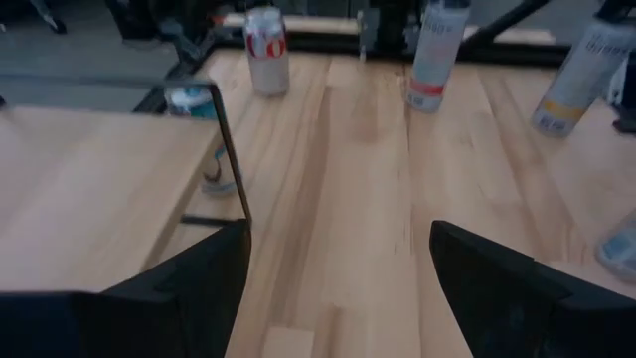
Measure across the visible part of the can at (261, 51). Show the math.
Physical size ≈ 6.2 cm
Edges: (246, 53), (286, 48)
Size in the image = sqrt((286 - 246)^2 + (53 - 48)^2) = 40 px
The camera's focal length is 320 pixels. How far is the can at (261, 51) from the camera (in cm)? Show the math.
Depth = focal length * physical size / size in the image = 320 * 6.2 / 40 = 49.6 cm
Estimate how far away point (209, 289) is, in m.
0.072
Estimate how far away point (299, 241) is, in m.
0.354
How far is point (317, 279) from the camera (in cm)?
32.2
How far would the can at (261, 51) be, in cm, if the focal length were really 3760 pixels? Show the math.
Depth = focal length * physical size / size in the image = 3760 * 6.2 / 40 = 582.8 cm
